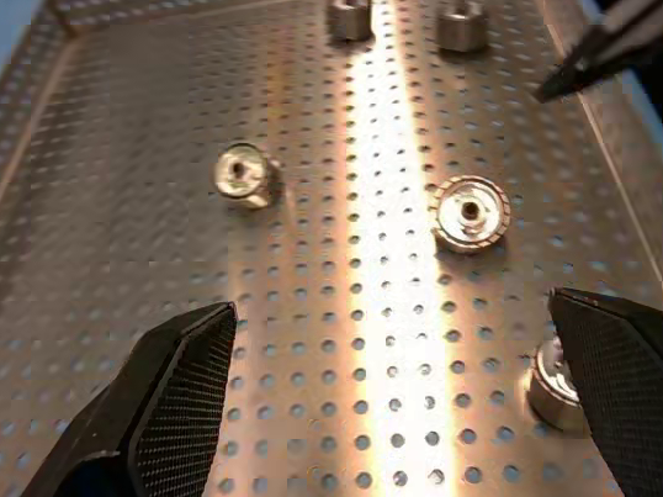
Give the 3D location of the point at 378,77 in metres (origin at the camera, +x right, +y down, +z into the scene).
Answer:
(0.033, -0.117, 0.328)

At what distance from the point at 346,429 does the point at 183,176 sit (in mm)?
187

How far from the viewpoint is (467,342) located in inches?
8.75

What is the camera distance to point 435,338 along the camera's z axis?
0.742 ft

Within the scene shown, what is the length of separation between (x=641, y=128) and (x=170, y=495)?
270mm

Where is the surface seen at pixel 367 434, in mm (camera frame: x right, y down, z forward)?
(16, 80, 207)

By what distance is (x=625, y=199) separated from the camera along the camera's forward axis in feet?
0.798

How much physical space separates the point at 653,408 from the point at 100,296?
26.7cm

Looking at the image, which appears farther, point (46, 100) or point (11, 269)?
point (46, 100)

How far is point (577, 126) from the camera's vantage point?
273 mm

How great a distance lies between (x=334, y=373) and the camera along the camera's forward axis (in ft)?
0.735

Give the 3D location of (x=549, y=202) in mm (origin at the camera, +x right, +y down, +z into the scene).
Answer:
(114, -24, 250)

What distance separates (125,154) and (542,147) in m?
0.265

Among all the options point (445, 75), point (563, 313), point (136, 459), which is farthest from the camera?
point (445, 75)

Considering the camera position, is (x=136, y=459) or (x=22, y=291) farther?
(x=22, y=291)

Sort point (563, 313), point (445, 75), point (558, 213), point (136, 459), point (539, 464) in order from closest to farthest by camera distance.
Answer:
point (136, 459) → point (563, 313) → point (539, 464) → point (558, 213) → point (445, 75)

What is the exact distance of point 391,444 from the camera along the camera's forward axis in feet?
0.671

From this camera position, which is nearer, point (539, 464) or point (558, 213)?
point (539, 464)

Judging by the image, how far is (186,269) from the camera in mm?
270

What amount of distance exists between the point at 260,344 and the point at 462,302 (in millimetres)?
100

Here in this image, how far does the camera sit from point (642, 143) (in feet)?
0.791

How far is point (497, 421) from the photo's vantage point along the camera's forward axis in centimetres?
20.1

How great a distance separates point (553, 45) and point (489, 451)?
26.3 cm
